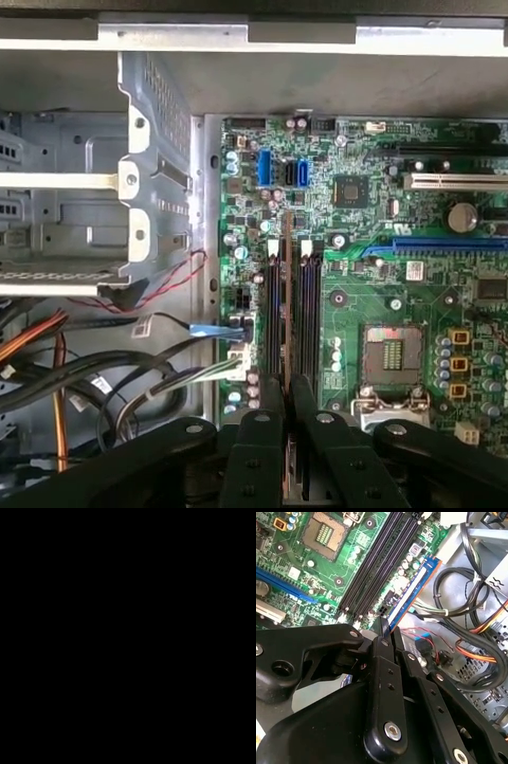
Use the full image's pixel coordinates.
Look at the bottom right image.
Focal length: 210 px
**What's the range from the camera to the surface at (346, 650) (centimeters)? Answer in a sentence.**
The surface at (346, 650) appears at a camera distance of 10.7 cm.

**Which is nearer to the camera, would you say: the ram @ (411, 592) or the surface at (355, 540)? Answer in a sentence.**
Of the ram @ (411, 592) and the surface at (355, 540), the shallower in depth is the ram @ (411, 592).

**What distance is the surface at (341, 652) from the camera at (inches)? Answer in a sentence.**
Relative to the camera, the surface at (341, 652) sits at a depth of 4.2 in.

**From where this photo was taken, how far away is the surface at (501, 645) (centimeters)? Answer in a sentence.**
In camera coordinates, the surface at (501, 645) has a depth of 29.1 cm.

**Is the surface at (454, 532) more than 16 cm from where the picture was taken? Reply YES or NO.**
YES.

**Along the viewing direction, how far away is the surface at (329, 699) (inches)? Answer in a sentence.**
The surface at (329, 699) lies at roughly 2.8 in from the camera.

